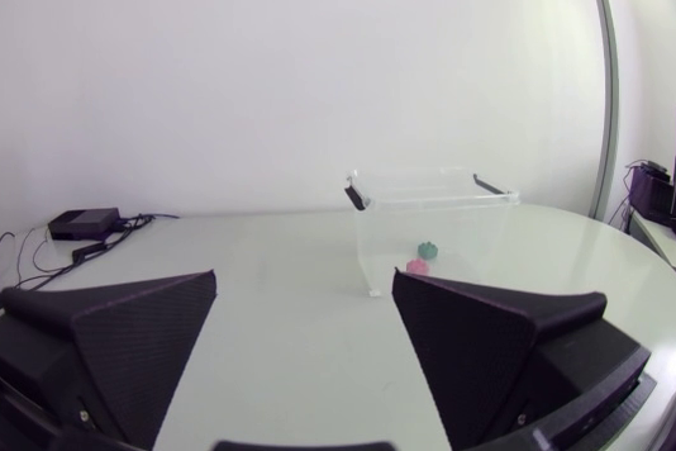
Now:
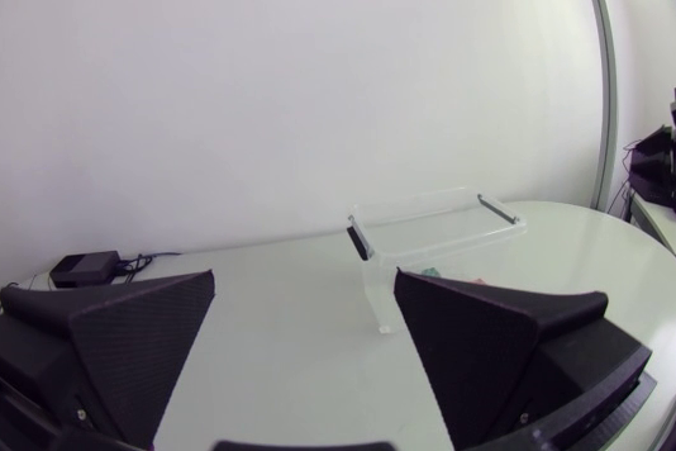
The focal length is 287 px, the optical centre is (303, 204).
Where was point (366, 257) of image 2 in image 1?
[362, 207]
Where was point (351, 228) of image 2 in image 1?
[349, 188]
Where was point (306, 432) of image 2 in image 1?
[283, 382]
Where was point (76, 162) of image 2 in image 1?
[90, 118]
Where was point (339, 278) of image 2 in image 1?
[333, 246]
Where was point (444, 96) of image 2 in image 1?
[449, 91]
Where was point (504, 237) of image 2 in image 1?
[496, 204]
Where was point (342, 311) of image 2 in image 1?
[332, 274]
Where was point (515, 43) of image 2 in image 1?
[522, 50]
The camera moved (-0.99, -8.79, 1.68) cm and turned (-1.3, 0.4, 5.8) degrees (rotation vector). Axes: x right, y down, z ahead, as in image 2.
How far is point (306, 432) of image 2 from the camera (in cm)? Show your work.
Match in image 1: (283, 382)
Lens distortion: too large to triangulate
Depth by eye ≈ 28.8 cm
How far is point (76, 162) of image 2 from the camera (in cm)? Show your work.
Match in image 1: (90, 118)
Lens distortion: too large to triangulate
Depth by eye ≈ 65.7 cm
